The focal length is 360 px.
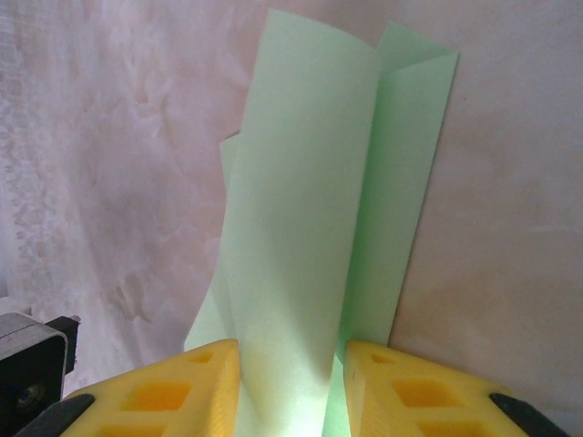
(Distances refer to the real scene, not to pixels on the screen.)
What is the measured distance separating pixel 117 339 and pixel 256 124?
0.19m

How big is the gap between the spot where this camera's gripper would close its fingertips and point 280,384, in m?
0.008

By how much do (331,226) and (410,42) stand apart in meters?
0.04

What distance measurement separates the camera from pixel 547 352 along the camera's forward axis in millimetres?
65

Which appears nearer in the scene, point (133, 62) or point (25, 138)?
point (133, 62)

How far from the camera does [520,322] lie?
67mm

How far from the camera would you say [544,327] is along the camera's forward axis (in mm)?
65

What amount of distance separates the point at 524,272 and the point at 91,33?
9.07 inches

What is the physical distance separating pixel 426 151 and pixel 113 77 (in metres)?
0.17

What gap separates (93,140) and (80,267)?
0.10 metres

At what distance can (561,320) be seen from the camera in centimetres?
6.3

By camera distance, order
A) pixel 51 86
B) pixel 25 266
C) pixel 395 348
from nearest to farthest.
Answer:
pixel 395 348, pixel 51 86, pixel 25 266

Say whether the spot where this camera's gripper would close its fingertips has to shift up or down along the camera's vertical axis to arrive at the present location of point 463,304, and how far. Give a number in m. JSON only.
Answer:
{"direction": "up", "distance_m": 0.018}

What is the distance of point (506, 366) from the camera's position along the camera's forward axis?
0.07 metres

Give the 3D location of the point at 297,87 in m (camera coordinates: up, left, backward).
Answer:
(0.032, -0.001, -0.084)

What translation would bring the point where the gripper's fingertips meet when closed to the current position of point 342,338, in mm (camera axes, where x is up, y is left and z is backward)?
(4, -13, -2)

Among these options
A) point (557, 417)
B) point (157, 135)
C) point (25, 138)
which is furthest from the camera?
point (25, 138)

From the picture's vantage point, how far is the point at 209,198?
134 mm

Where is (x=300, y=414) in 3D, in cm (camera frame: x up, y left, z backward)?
(-5.1, -0.2, -9.4)

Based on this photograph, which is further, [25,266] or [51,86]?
[25,266]

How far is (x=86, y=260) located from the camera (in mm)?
254

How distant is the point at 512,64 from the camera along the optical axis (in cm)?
6.3

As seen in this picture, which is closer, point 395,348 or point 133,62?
point 395,348

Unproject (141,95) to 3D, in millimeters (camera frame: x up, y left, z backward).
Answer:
(58, 69, -163)

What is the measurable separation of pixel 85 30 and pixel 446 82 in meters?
0.21

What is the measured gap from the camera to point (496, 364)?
7.1cm

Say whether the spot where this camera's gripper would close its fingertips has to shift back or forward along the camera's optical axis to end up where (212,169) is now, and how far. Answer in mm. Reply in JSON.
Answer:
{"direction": "forward", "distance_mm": 38}
